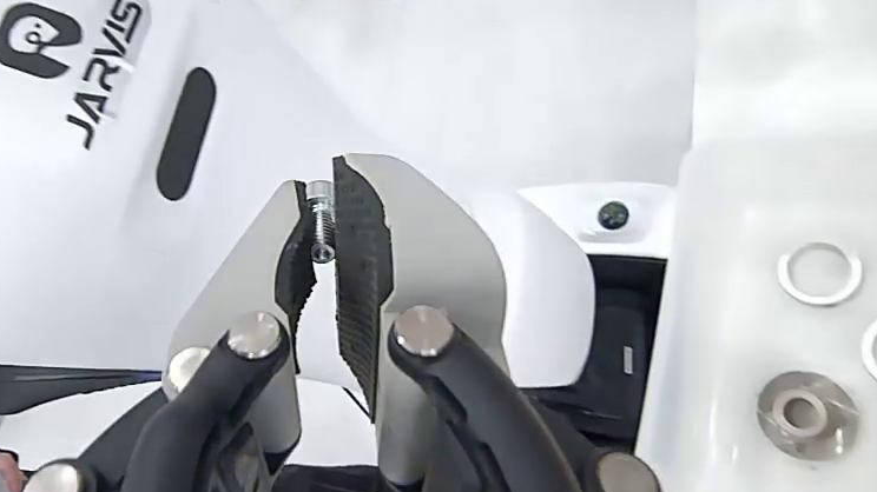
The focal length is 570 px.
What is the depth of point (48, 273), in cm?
24.0
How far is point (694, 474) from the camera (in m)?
0.391
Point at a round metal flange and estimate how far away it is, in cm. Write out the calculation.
Location: (808, 412)
Edge pixels: (808, 372), (808, 459)
Apparent size = 459 − 372 = 87 px
True size ≈ 5.4 cm
Distance from the camera = focal length × true size / apparent size = 570 × 5.4 / 87 = 35.4 cm
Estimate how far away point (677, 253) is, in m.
0.453
